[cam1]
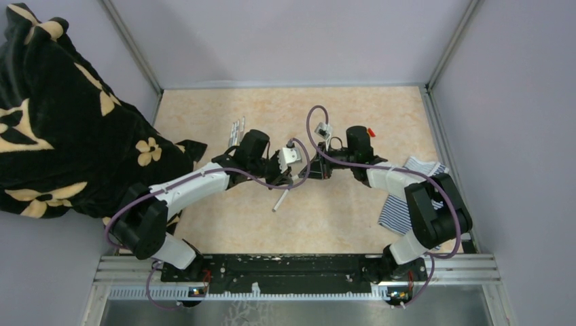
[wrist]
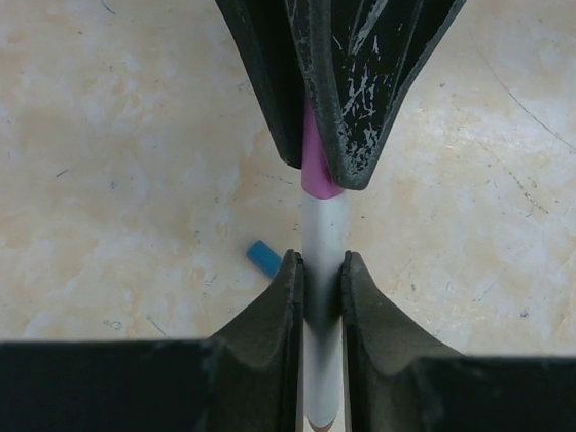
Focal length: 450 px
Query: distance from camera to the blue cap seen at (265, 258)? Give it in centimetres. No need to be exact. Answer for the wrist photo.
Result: approx. 24 cm
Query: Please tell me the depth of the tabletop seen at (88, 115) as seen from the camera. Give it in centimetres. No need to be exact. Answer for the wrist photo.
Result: approx. 26 cm
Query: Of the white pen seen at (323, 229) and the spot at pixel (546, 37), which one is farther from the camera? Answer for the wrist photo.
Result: the spot at pixel (546, 37)
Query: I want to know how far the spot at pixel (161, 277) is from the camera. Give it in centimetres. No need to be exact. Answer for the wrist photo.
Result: approx. 26 cm
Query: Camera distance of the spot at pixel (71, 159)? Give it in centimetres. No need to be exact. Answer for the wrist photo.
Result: approx. 26 cm
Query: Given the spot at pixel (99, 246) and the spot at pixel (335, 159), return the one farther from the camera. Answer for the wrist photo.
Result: the spot at pixel (99, 246)
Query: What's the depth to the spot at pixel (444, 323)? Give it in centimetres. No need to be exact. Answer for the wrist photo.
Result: approx. 24 cm
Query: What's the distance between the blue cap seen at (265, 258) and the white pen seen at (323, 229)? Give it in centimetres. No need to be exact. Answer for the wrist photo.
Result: approx. 13 cm
